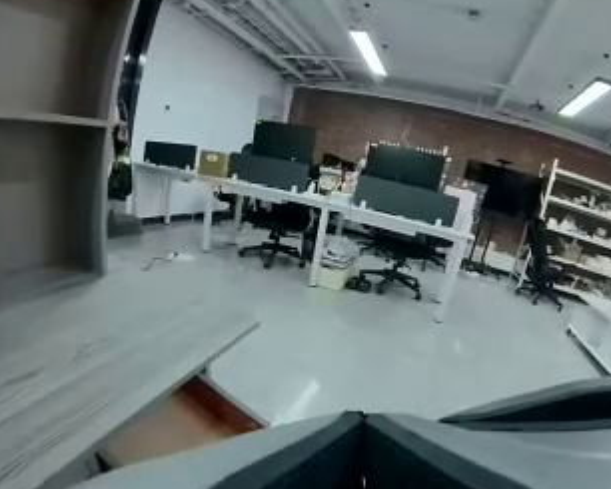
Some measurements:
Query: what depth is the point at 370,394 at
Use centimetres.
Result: About 133.4 cm from the camera.
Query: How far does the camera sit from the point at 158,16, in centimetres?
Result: 296.5 cm, roughly.
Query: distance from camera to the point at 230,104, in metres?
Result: 4.387 m or so.
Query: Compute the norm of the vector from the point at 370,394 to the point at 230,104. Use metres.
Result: They're about 4.407 m apart.
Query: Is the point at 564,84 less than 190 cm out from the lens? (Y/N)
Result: N.
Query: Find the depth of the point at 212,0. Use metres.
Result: Estimated at 3.107 m.
